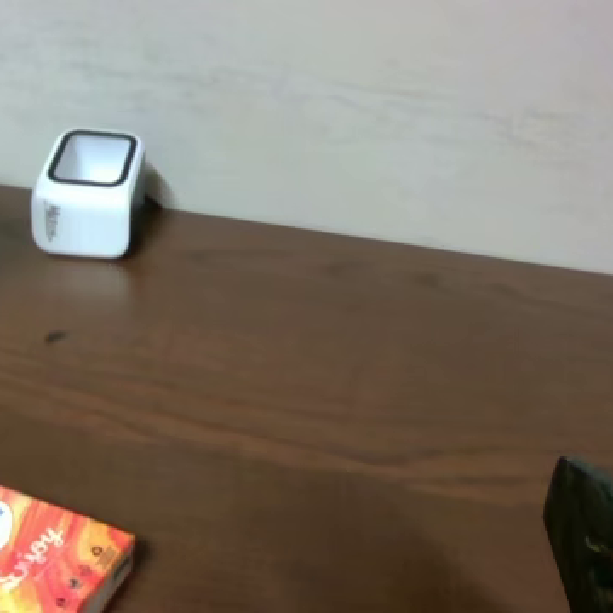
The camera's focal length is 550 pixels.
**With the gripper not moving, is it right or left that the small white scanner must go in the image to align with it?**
right

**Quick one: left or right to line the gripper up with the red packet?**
left

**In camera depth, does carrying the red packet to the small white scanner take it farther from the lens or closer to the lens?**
farther

